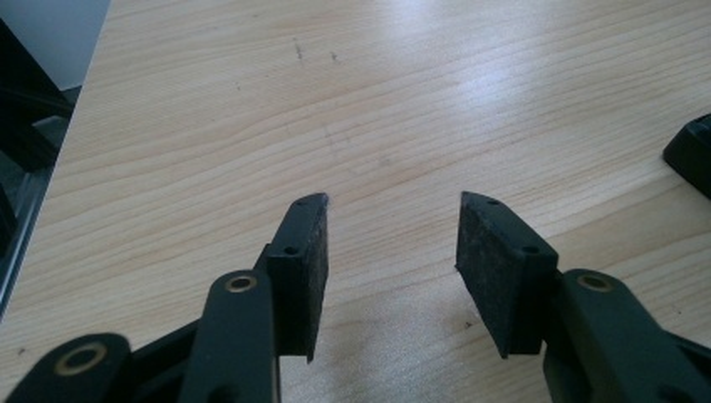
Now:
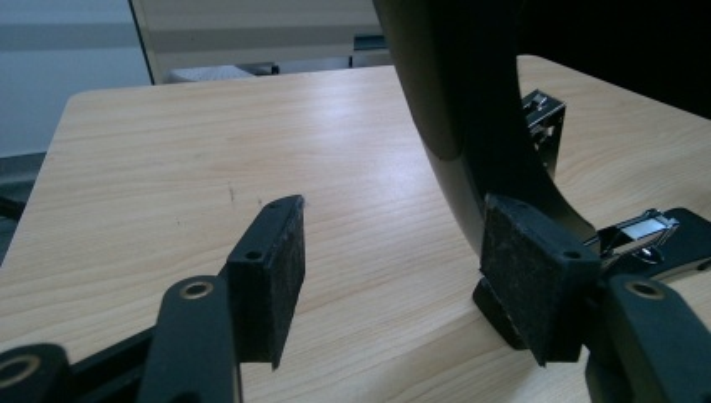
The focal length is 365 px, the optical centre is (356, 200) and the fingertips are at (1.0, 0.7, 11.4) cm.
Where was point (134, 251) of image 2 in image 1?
[192, 121]
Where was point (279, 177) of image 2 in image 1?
[354, 27]
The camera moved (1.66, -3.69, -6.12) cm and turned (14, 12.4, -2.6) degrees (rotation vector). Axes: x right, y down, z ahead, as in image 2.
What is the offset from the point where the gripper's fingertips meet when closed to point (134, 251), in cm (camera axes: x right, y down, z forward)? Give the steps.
Same point in image 1: (192, 121)
Lens distortion: small
With the camera's turn undone = (192, 121) rotated by (-14, -12.4, 2.6) degrees = (93, 197)
Disparity in y = 197 - 251 = -54 px
Pixels from centre = 197 - 200 = -3 px
Depth = (focal length · move down - pixels from centre · move ahead) / disparity = (365 · (-3.69) - (-3) · (-6.12)) / (-54) = (-1346.85 - 18.36) / (-54) = -1365.21 / (-54) = 25.3 cm
Right of the camera = (x - centre x) · depth / focal length = (134 - 356) · 25.3 / 365 = -15.4 cm
Down from the camera = (y - centre y) · depth / focal length = (251 - 200) · 25.3 / 365 = 3.5 cm
Offset = (right, down, depth) - fingertips = (-15.4, 3.5, 25.3) - (1.0, 0.7, 11.4) = (-16.4, 2.8, 13.9) cm
Would the fingertips close on that exact spot? no
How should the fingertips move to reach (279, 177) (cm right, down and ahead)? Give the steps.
Same point in image 1: (354, 27)
Lens distortion: small
With the camera's turn undone = (354, 27) rotated by (-14, -12.4, 2.6) degrees = (282, 123)
Disparity in y = 123 - 177 = -54 px
Pixels from centre = 123 - 200 = -77 px
Depth = (focal length · move down - pixels from centre · move ahead) / disparity = (365 · (-3.69) - (-77) · (-6.12)) / (-54) = (-1346.85 - 471.24) / (-54) = -1818.09 / (-54) = 33.7 cm
Right of the camera = (x - centre x) · depth / focal length = (279 - 356) · 33.7 / 365 = -7.1 cm
Down from the camera = (y - centre y) · depth / focal length = (177 - 200) · 33.7 / 365 = -2.1 cm
Offset = (right, down, depth) - fingertips = (-7.1, -2.1, 33.7) - (1.0, 0.7, 11.4) = (-8.1, -2.8, 22.3) cm
Would the fingertips close on that exact spot? no
